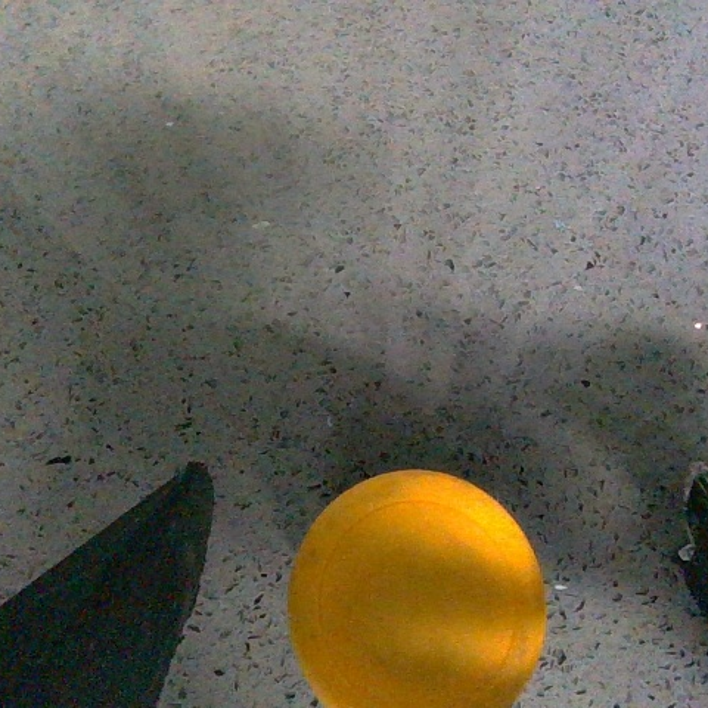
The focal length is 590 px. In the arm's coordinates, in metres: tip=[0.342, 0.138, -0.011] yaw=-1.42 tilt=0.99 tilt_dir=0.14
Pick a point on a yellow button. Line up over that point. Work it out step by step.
Yellow button: at (418, 592)
Going straight down, the gripper lands at: (444, 486)
Error right in the picture ≈ -0.006 m
Error up in the picture ≈ -0.018 m
Picture right, in the arm's axes = (cos(yaw), sin(yaw)) = (cos(-1.42), sin(-1.42)) = (0.150, -0.989)
Picture up, in the arm's axes = (-sin(yaw), cos(yaw)) = (0.989, 0.150)
Move = error right * picture right + error up * picture up = -0.006 * (0.150, -0.989) + (-0.018) * (0.989, 0.150) = (-0.019, 0.003) m
Target = tip + move = (0.342, 0.138) + (-0.019, 0.003) = (0.323, 0.141) m
Length of the move = sqrt((-0.019)^2 + 0.003^2) = 0.019 m
Lined up already (within 0.02 m)? 0.019 < 0.02, so yes
